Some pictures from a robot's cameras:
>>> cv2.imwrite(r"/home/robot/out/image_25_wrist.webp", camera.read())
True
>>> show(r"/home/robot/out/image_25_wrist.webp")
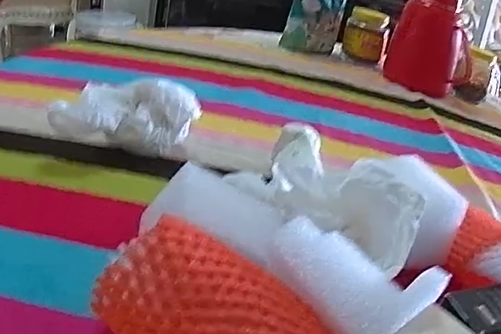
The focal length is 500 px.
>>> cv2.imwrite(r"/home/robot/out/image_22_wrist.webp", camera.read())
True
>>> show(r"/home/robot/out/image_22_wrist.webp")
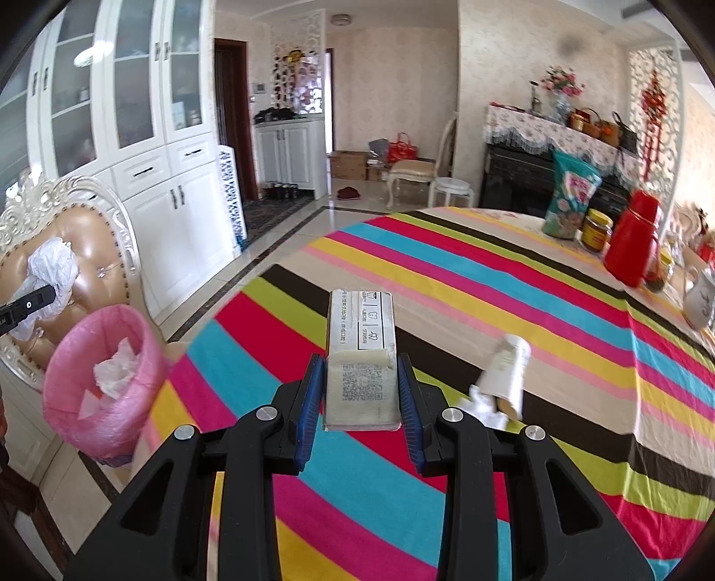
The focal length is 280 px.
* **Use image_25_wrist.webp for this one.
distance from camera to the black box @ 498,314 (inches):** 10.5
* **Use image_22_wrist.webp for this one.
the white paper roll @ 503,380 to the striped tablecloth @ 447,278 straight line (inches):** 9.4
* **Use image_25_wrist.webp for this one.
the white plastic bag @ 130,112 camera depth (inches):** 16.8
